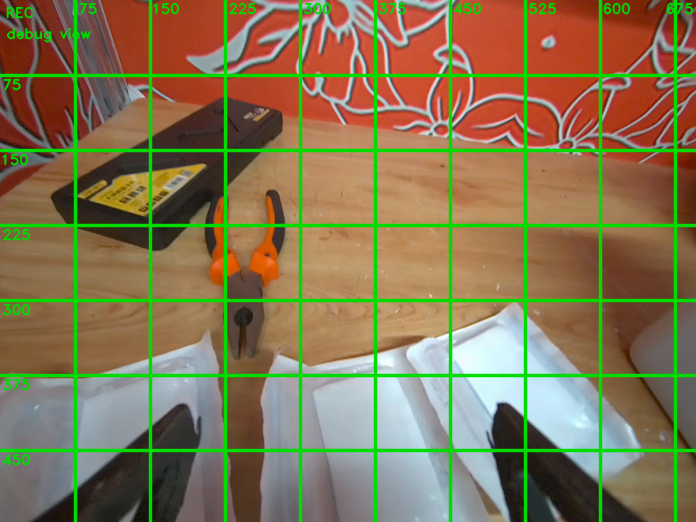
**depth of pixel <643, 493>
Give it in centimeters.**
Maybe 16.0 cm.

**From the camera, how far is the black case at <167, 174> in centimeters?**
Approximately 25.4 cm.

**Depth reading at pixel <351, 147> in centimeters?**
39.0 cm, roughly.

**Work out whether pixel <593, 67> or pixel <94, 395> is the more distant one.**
Pixel <593, 67> is the farther one.

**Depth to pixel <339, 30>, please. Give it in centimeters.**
38.9 cm or so.

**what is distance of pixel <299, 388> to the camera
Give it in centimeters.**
Depth: 16.0 cm.

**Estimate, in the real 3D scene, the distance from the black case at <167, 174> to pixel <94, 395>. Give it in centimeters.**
approx 17.3 cm

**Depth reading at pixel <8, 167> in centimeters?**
Its depth is about 30.4 cm.

